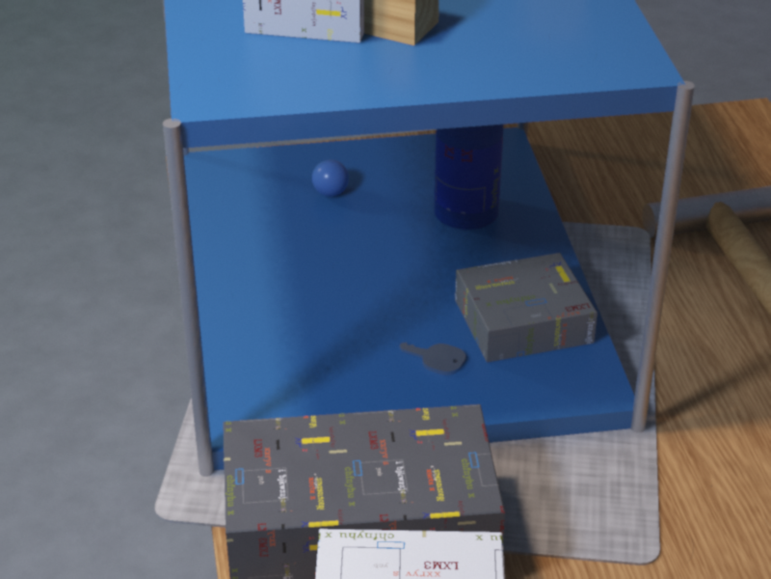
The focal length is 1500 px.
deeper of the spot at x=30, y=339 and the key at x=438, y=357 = spot at x=30, y=339
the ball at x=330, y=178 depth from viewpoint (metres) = 1.18
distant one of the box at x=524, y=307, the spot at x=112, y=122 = spot at x=112, y=122
